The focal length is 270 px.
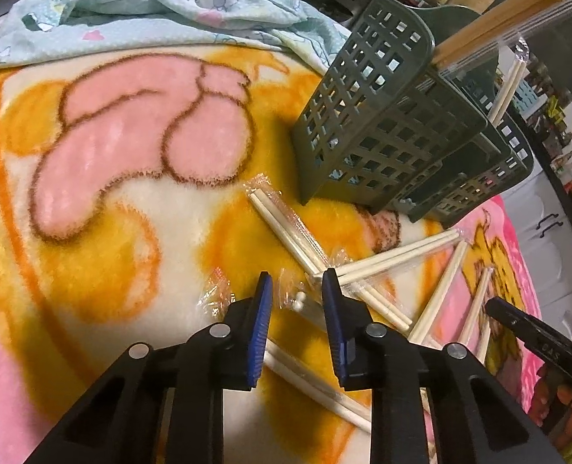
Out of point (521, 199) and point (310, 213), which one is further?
point (521, 199)

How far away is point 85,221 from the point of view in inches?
3.87

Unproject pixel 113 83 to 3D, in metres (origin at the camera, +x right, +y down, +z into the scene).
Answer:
(-0.121, -0.101, 0.135)

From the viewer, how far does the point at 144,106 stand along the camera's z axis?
0.457 feet

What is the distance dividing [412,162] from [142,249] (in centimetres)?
15.2

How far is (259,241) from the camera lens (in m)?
0.137

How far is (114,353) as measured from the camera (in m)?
0.083

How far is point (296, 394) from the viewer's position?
108mm

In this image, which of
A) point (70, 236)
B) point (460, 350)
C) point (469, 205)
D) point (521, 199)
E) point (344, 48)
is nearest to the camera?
point (460, 350)

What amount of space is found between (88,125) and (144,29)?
134 millimetres

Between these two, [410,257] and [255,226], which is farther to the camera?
[410,257]

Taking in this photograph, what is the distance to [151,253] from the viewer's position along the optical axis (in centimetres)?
10.9

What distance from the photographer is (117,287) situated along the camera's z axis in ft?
0.312

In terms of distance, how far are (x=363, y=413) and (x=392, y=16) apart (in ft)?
0.666

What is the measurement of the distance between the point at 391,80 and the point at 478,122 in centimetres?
6.0

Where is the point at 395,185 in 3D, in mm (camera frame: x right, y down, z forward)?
(72, -30, 165)

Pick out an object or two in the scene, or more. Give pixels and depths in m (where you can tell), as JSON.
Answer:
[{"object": "crumpled light blue cloth", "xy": [142, 8]}, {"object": "dark green slotted utensil caddy", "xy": [385, 125], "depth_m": 0.116}]

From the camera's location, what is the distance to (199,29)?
19.3 cm
